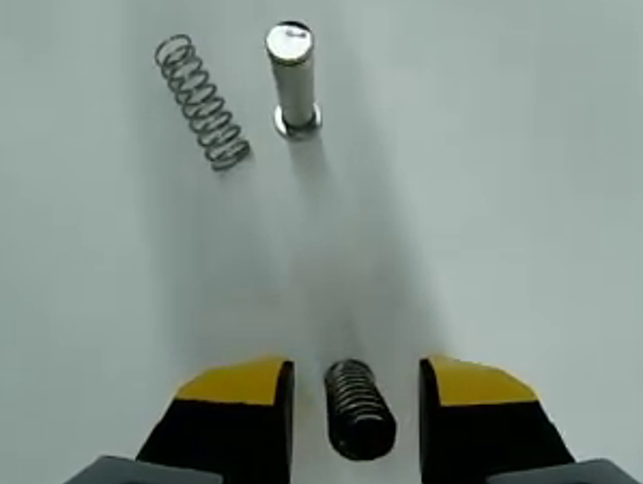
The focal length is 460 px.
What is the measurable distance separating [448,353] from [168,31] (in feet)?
0.525

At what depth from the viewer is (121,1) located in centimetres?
16.1

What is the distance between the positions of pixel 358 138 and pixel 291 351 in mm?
77

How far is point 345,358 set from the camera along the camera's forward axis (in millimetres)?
150

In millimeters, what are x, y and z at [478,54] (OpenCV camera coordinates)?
(62, -72, 161)

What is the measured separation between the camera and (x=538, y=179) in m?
0.157

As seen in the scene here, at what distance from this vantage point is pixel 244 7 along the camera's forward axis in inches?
6.35

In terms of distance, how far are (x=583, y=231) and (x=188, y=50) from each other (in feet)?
0.551

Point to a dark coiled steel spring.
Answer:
(362,409)

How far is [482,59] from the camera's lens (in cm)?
16.1

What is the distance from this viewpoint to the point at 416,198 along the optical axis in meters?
0.156

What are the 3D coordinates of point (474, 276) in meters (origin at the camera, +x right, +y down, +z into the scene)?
(0.053, 0.013, 0.153)

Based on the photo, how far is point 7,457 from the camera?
0.469 ft

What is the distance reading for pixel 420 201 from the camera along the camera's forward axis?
155 millimetres

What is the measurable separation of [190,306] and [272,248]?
35 millimetres
